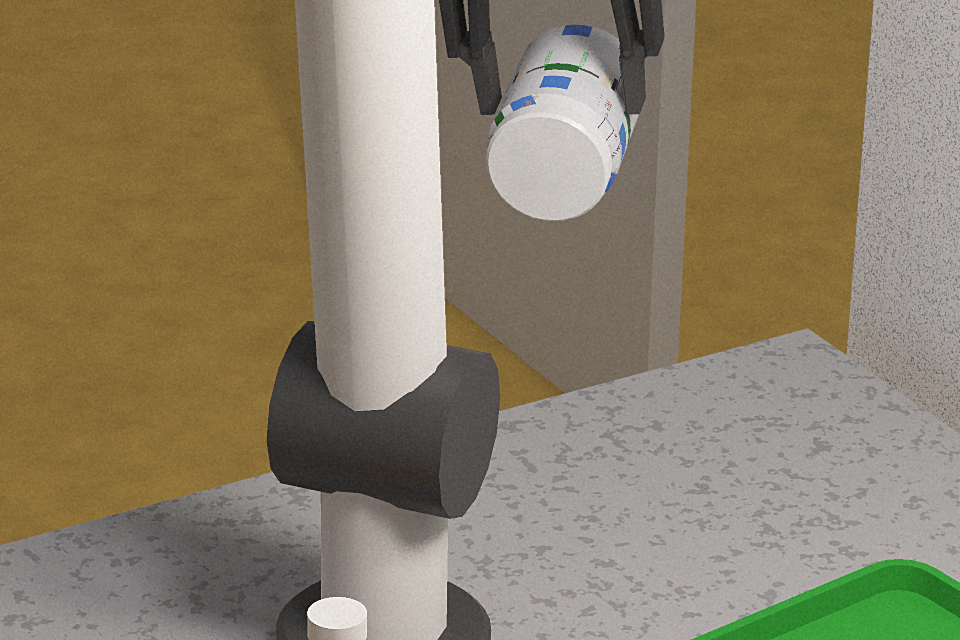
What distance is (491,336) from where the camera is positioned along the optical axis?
4402mm

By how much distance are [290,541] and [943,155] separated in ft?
1.718

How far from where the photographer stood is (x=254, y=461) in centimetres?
409.7

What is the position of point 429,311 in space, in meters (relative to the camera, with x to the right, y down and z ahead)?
(-0.027, -0.005, 1.821)

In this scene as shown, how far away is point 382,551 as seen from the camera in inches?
74.28

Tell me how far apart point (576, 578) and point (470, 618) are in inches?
5.00

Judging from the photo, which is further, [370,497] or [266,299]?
[266,299]

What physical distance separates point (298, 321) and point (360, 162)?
8.802ft

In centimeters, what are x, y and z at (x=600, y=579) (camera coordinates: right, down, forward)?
(7.4, 16.0, 206.2)

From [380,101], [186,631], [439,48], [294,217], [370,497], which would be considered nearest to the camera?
[380,101]

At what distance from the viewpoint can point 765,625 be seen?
6.534ft

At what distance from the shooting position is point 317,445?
1855 mm

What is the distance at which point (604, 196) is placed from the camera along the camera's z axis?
4062 mm

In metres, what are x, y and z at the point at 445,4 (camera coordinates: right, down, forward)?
(-0.021, -0.194, 2.064)

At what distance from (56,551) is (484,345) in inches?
91.22

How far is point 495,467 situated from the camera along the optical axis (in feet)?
7.164

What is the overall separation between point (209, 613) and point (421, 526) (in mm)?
195

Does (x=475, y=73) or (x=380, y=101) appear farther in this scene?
(x=475, y=73)

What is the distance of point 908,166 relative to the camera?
2.297 m

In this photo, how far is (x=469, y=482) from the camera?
1887mm

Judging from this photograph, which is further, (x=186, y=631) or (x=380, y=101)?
(x=186, y=631)

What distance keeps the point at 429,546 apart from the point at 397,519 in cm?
3.2

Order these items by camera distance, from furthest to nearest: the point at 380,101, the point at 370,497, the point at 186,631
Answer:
the point at 186,631
the point at 370,497
the point at 380,101
